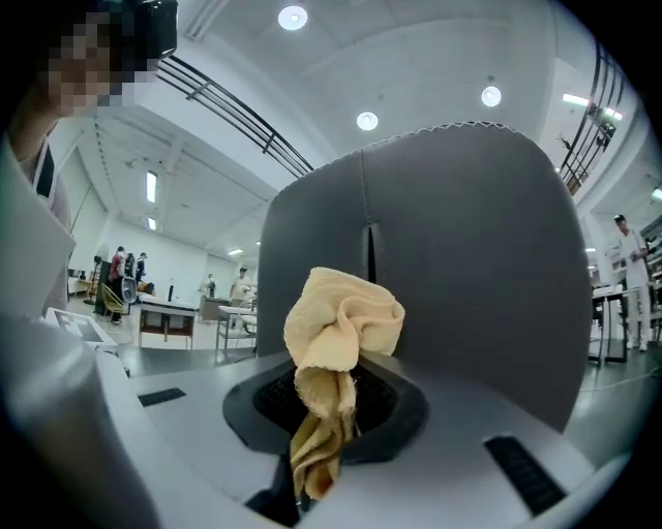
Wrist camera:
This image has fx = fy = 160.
Say whether pixel [329, 130] sits closer to the lens than pixel [268, 242] does.
no
Could you estimate how far pixel [256, 160] is from the camera (m)?
approx. 1.97 m
Find the depth of pixel [212, 147]. (Unit: m)
approx. 1.41 m
So how far away from us is pixel [238, 185] in this picture (m)?
approx. 2.52 m
Which would the camera see as farther away: pixel [230, 141] or pixel [327, 132]?
pixel [327, 132]
